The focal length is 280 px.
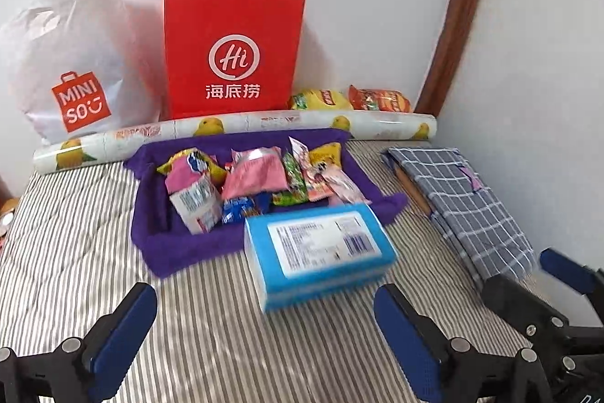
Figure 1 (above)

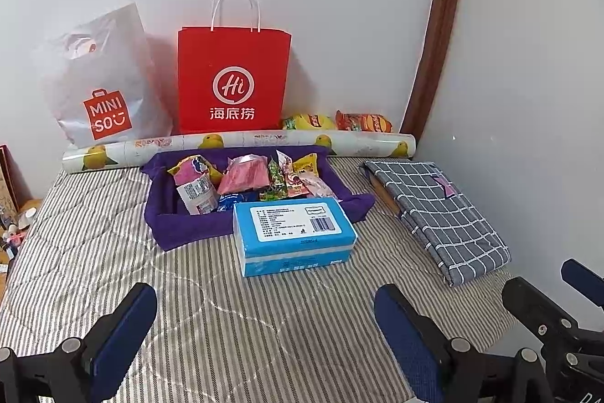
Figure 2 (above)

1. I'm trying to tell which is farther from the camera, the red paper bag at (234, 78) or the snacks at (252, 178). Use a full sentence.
Comparing the snacks at (252, 178) and the red paper bag at (234, 78), the more distant object is the red paper bag.
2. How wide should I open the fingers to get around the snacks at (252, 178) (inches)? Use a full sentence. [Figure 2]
The span of the snacks at (252, 178) from edge to edge is 3.1 inches.
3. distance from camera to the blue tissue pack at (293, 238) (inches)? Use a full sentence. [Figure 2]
The distance between the lens and the blue tissue pack at (293, 238) is 13.7 inches.
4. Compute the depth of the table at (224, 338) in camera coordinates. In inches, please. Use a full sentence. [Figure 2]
The camera depth at the table at (224, 338) is 11.5 inches.
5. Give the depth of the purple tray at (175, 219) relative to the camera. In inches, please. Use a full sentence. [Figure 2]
The range from the camera to the purple tray at (175, 219) is 15.0 inches.
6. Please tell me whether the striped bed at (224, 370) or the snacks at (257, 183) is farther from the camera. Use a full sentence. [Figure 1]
When the striped bed at (224, 370) and the snacks at (257, 183) are compared by camera distance, the farther is the snacks.
